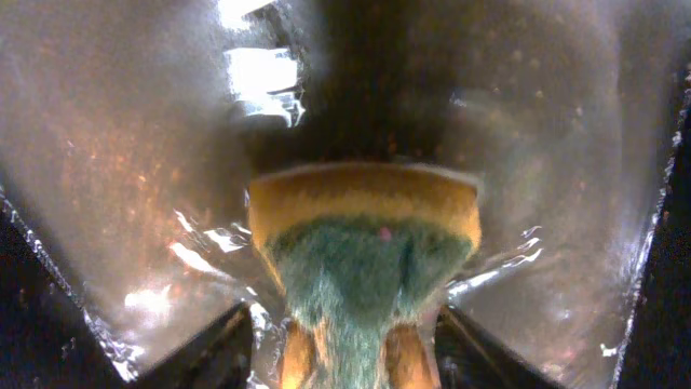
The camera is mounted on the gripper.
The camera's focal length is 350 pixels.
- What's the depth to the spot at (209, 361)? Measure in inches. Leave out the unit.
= 2.6
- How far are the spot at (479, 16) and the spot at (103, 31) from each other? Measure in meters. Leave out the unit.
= 0.082
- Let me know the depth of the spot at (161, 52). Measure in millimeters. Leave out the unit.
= 78
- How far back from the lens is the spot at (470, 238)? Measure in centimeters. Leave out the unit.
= 8.4
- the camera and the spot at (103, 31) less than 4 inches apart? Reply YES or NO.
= YES
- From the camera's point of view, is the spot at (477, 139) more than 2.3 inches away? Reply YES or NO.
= YES
